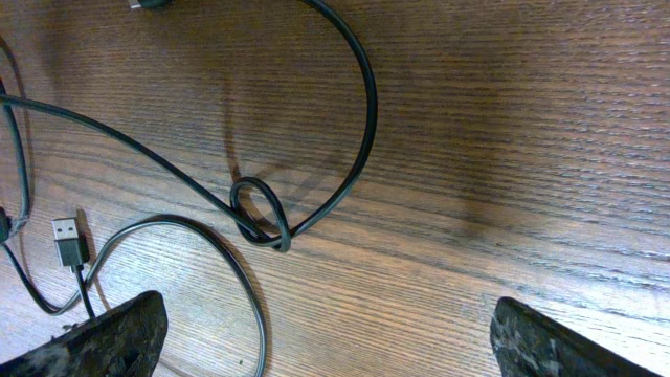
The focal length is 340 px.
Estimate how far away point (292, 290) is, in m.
0.156
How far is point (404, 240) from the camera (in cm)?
13.0
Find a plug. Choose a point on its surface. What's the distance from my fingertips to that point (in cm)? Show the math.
Where the fingertips would meet: pixel (331, 312), depth: about 9.5 cm
Plug: pixel (70, 244), depth: about 20.8 cm
Forward = object depth - fingertip depth = 20.8 - 9.5 = 11.3 cm
Right of the fingertips: about -16.1 cm
Down from the fingertips: about 0.0 cm
Straight-line distance = sqrt(forward^2 + right^2 + down^2) = sqrt(11.3^2 + (-16.1)^2 + 0.0^2) = 19.7 cm
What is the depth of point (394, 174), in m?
0.127
